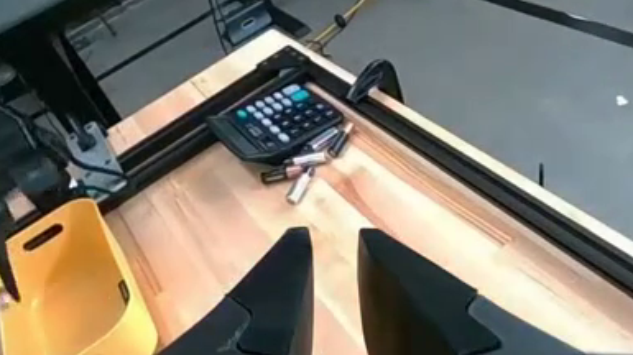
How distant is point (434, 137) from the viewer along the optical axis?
1.926 ft

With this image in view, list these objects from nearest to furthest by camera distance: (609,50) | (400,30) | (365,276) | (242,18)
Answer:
(365,276) < (609,50) < (400,30) < (242,18)

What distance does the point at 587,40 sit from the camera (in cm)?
193.3

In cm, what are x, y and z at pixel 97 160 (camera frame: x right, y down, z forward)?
(-30.0, -2.4, 71.8)

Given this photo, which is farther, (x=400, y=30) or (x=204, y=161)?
(x=400, y=30)

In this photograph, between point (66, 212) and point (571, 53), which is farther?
point (571, 53)

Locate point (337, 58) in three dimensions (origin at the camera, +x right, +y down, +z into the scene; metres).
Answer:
(0.089, -0.516, 2.301)

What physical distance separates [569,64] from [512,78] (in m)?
0.192

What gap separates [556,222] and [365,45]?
6.359 feet

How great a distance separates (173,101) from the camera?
2.668 ft

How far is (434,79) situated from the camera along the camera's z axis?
2021mm

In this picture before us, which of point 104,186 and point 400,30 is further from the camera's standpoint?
point 400,30

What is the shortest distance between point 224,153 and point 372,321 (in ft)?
2.012

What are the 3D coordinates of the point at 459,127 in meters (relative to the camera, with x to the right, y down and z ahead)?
(0.476, -0.170, 1.812)

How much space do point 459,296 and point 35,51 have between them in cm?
105.8

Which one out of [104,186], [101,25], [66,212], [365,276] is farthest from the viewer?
[101,25]

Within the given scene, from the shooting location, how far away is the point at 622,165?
1532 millimetres

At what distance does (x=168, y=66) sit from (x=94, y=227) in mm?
2198

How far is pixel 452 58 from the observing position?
6.814 feet

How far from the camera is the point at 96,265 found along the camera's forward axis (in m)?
0.598

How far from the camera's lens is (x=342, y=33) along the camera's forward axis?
2430mm

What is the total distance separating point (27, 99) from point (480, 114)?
138.8 cm

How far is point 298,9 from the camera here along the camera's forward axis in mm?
2719
